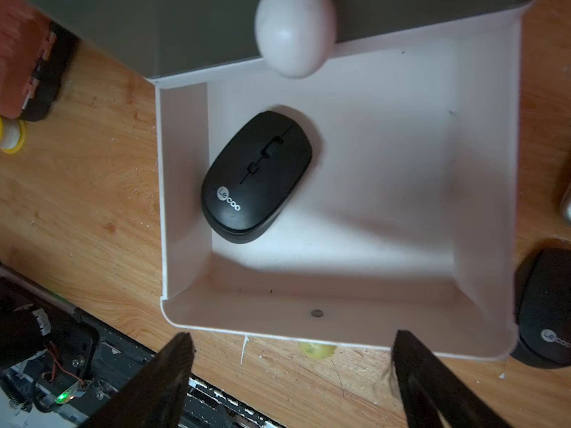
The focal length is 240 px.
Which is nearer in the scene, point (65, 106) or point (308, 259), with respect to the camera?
point (308, 259)

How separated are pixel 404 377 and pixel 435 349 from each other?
0.223 ft

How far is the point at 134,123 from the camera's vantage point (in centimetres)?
31.9

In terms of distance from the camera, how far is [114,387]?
1.085 feet

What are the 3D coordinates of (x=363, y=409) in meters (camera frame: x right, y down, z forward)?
(0.082, 0.192, 0.252)

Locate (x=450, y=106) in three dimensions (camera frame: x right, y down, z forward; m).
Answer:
(0.116, -0.070, 0.163)

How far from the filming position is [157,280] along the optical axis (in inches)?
12.37

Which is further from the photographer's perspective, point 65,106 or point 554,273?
point 65,106

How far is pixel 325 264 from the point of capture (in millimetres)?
193

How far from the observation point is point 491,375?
0.222 m

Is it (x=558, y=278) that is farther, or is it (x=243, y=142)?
(x=558, y=278)

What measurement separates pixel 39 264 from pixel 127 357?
18.7cm

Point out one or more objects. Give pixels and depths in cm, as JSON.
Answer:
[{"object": "black mouse", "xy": [255, 178], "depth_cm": 16.6}, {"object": "pulled-out drawer", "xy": [507, 186], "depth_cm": 11.8}]

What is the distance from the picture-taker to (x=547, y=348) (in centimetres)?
18.7

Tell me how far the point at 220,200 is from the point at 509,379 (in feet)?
0.995

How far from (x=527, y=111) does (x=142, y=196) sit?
0.426 metres

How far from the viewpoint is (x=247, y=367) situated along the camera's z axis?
0.933ft

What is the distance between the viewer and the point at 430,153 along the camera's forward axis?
0.540 ft
